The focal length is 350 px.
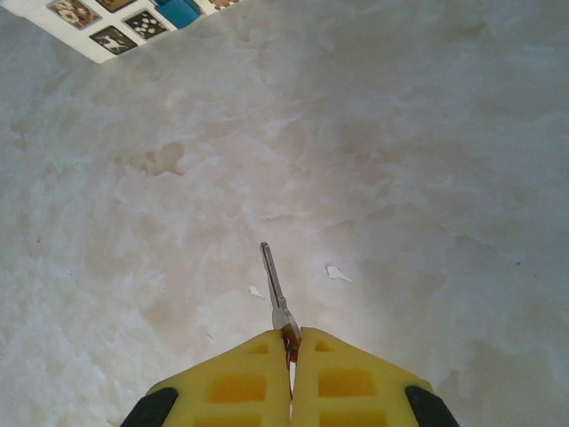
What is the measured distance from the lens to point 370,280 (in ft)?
0.616

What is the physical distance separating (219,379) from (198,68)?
0.259m

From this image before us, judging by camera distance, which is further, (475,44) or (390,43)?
(390,43)

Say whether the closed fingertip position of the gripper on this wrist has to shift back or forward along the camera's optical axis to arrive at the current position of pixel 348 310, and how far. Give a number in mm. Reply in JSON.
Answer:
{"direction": "forward", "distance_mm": 96}

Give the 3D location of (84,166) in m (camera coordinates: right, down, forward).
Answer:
(-0.180, -0.045, 0.311)

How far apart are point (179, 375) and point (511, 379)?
154 millimetres

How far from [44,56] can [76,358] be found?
32.0 centimetres

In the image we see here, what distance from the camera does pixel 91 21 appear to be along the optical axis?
280 mm

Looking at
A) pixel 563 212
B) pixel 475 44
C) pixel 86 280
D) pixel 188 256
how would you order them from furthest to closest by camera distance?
1. pixel 86 280
2. pixel 188 256
3. pixel 475 44
4. pixel 563 212

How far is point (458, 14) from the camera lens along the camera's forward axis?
195mm

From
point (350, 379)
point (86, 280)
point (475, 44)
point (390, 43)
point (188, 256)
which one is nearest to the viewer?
point (350, 379)

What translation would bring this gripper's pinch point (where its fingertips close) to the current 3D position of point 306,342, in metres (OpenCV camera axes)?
(0.004, -0.006, -0.011)

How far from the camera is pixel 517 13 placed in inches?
7.17

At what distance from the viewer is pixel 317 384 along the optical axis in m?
0.068

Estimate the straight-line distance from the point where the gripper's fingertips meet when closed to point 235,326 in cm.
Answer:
13.1

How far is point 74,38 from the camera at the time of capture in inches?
11.67

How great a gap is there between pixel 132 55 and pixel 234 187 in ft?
0.584

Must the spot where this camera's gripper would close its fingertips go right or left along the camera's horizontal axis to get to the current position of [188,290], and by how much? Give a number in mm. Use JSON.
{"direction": "left", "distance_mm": 66}

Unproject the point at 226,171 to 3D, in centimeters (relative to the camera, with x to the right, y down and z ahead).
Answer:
(-4.0, -3.2, 24.2)

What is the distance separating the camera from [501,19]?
185 mm

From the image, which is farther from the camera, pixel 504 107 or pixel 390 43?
pixel 390 43

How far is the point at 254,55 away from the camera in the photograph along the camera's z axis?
0.252 meters

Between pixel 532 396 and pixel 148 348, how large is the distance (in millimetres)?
222

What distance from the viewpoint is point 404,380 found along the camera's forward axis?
66 mm

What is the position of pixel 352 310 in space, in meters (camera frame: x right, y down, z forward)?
(0.037, 0.050, 0.189)

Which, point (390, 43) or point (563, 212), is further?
point (390, 43)

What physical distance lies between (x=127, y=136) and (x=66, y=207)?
0.088m
